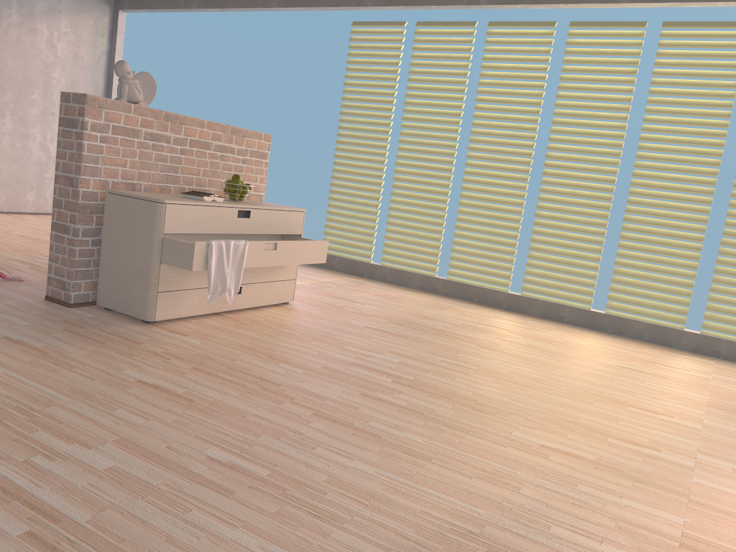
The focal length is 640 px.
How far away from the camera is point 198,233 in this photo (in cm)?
326

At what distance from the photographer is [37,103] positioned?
260 inches

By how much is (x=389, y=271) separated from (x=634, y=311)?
6.56 ft

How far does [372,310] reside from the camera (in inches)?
168

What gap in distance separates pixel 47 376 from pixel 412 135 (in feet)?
12.6

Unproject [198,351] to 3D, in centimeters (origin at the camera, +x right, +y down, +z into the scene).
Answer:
(-74, 33, 278)

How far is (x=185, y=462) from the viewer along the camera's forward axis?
1753mm

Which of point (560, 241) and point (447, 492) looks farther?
point (560, 241)

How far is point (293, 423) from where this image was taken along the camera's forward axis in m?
2.14

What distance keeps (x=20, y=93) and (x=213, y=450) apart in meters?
5.98

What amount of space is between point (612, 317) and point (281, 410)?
320 cm

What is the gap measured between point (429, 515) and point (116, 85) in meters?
6.95

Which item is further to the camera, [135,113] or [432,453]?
[135,113]

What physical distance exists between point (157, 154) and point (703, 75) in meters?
3.58

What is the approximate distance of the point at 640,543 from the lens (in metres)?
1.67

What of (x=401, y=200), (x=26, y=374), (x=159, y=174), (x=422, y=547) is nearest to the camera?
(x=422, y=547)

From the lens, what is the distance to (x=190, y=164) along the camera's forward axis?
3715mm

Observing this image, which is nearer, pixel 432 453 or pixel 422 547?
pixel 422 547

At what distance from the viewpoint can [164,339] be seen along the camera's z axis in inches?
114

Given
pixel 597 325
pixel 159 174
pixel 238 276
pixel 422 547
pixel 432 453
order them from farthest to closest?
pixel 597 325, pixel 159 174, pixel 238 276, pixel 432 453, pixel 422 547

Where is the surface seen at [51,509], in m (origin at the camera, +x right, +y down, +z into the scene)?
(-0.72, 0.53, 1.44)

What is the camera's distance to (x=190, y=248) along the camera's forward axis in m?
2.97

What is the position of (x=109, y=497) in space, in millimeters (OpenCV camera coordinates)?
(-618, 529, 1526)
